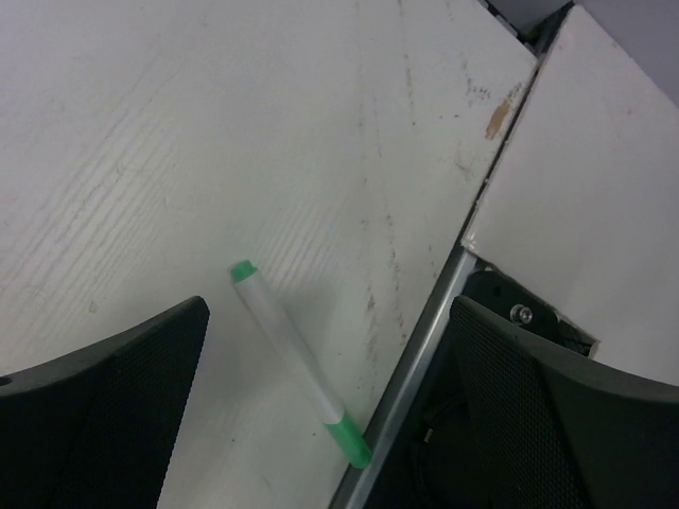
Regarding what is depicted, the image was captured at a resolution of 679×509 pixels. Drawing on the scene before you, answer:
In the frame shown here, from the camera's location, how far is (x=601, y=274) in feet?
0.938

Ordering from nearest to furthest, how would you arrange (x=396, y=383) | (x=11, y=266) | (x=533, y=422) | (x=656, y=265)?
(x=533, y=422), (x=11, y=266), (x=396, y=383), (x=656, y=265)

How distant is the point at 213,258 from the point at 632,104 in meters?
0.315

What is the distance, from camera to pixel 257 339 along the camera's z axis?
0.201 m

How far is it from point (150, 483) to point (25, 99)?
160 mm

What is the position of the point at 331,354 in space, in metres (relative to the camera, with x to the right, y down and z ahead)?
(-0.008, 0.050, 0.215)

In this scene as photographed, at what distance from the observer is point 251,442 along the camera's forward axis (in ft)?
0.653

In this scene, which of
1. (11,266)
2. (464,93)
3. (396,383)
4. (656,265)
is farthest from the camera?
(656,265)

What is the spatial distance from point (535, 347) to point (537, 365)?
1.1 cm

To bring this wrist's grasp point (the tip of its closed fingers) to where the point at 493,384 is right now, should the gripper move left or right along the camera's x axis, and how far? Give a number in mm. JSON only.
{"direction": "right", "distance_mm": 47}

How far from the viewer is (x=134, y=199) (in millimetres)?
182

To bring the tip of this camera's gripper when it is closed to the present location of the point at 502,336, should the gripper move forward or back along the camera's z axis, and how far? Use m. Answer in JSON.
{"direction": "back", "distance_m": 0.046}

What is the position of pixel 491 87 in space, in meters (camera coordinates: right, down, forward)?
(0.091, -0.107, 0.257)

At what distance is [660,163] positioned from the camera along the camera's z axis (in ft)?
1.025

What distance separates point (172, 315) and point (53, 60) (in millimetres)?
131

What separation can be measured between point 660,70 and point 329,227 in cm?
28.4

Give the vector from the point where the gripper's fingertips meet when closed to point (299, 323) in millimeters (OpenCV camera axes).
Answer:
(-15, 9, 61)

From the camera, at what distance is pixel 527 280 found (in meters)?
0.259

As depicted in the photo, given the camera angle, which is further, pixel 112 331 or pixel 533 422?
pixel 112 331

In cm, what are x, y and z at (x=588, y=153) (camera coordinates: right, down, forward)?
(16.7, -7.2, 28.3)

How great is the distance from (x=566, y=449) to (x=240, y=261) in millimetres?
159

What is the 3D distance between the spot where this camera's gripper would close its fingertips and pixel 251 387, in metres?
0.074

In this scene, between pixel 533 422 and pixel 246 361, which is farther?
pixel 246 361

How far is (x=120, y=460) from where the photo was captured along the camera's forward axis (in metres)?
0.096

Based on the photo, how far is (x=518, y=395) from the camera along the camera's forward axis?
0.092 m

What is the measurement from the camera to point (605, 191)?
0.948 ft

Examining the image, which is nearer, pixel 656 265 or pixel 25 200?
pixel 25 200
